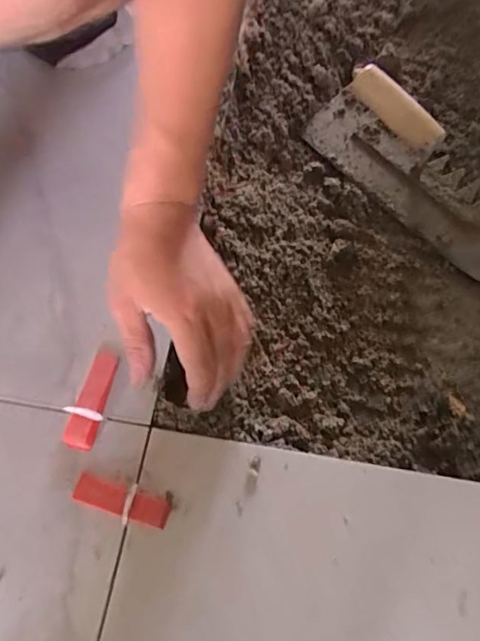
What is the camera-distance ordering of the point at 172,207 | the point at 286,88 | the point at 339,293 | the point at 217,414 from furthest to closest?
1. the point at 286,88
2. the point at 339,293
3. the point at 217,414
4. the point at 172,207

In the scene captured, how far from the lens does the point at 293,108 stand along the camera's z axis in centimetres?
59.7

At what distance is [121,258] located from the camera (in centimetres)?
37.1

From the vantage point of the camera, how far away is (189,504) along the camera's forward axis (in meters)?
0.387

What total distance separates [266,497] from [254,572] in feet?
0.176

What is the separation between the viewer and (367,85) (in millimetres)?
539

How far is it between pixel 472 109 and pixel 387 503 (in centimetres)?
50.1

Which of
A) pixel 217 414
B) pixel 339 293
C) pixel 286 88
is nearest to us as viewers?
pixel 217 414

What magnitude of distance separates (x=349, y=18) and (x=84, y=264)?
0.471 m

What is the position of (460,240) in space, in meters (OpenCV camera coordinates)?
(0.240, -0.087, 0.560)

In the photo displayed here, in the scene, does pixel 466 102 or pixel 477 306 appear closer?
pixel 477 306

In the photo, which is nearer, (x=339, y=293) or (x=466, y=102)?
(x=339, y=293)

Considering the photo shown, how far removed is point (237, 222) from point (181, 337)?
0.186 meters

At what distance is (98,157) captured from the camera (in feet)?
1.717

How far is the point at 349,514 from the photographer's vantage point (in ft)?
1.245

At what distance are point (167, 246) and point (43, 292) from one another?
0.167 m

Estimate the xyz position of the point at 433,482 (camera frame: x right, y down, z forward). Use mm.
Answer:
(150, 125, 386)

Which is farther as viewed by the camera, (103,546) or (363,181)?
(363,181)

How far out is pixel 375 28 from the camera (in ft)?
2.256

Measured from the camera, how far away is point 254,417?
43.2 cm

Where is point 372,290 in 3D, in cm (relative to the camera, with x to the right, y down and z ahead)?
(14.1, -3.2, 54.6)

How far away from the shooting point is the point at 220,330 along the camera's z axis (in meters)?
0.376

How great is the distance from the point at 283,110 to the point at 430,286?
0.833ft
